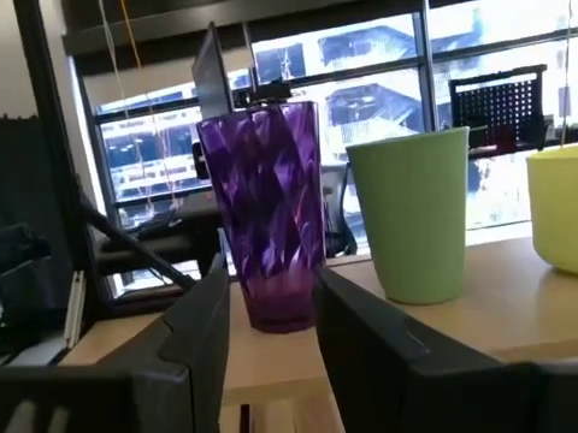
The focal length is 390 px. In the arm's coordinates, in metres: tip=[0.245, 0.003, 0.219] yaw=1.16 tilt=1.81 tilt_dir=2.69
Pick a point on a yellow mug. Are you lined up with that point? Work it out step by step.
Yellow mug: at (572, 172)
Going straight down, the gripper lands: below the image
Error right in the image ≈ 0.222 m
Error up in the image ≈ 0.162 m
Image right, in the arm's axes = (cos(yaw), sin(yaw)) = (cos(1.16), sin(1.16)) = (0.399, 0.917)
Image up, in the arm's axes = (-sin(yaw), cos(yaw)) = (-0.917, 0.399)
Move = error right · image right + error up · image up = 0.222 · (0.399, 0.917) + 0.162 · (-0.917, 0.399) = (-0.060, 0.268) m
Goal = tip + move = (0.245, 0.003) + (-0.060, 0.268) = (0.185, 0.271) m
Distance to move = √((-0.060)² + 0.268²) = 0.275 m
Lined up (within 0.02 m)? 0.275 ≥ 0.02, so no
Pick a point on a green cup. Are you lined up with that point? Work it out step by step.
Green cup: at (408, 168)
Going straight down, the gripper lands: below the image
Error right in the image ≈ 0.107 m
Error up in the image ≈ 0.157 m
Image right, in the arm's axes = (cos(yaw), sin(yaw)) = (cos(1.16), sin(1.16)) = (0.399, 0.917)
Image up, in the arm's axes = (-sin(yaw), cos(yaw)) = (-0.917, 0.399)
Move = error right · image right + error up · image up = 0.107 · (0.399, 0.917) + 0.157 · (-0.917, 0.399) = (-0.101, 0.161) m
Goal = tip + move = (0.245, 0.003) + (-0.101, 0.161) = (0.144, 0.164) m
Distance to move = √((-0.101)² + 0.161²) = 0.190 m
Lined up (within 0.02 m)? 0.190 ≥ 0.02, so no
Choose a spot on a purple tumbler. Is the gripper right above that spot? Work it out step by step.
Purple tumbler: at (259, 140)
Going straight down, the gripper lands: below the image
Error right in the image ≈ 0.009 m
Error up in the image ≈ 0.137 m
Image right, in the arm's axes = (cos(yaw), sin(yaw)) = (cos(1.16), sin(1.16)) = (0.399, 0.917)
Image up, in the arm's axes = (-sin(yaw), cos(yaw)) = (-0.917, 0.399)
Move = error right · image right + error up · image up = 0.009 · (0.399, 0.917) + 0.137 · (-0.917, 0.399) = (-0.122, 0.063) m
Goal = tip + move = (0.245, 0.003) + (-0.122, 0.063) = (0.123, 0.066) m
Distance to move = √((-0.122)² + 0.063²) = 0.137 m
Lined up (within 0.02 m)? 0.137 ≥ 0.02, so no
